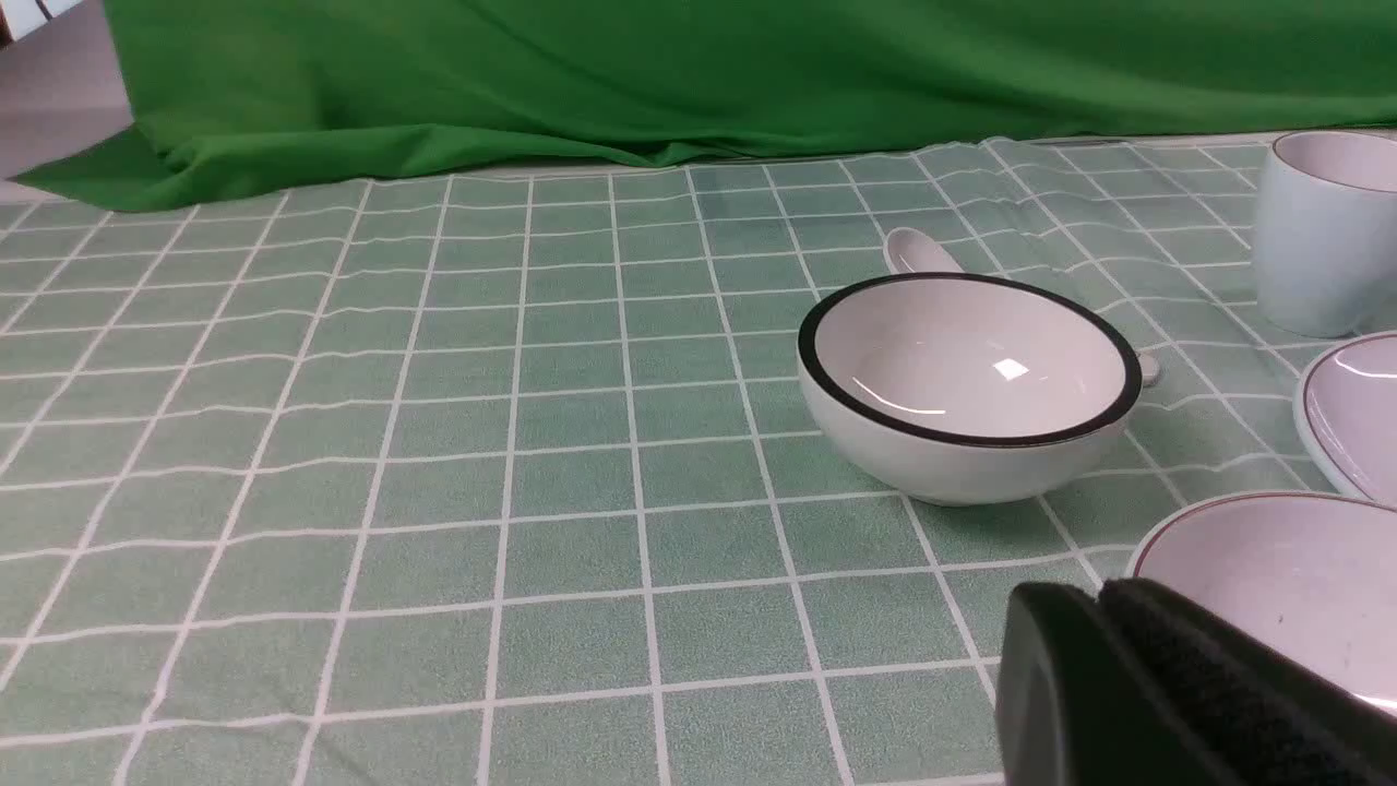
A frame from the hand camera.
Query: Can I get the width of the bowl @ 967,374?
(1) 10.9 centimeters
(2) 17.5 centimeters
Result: 1
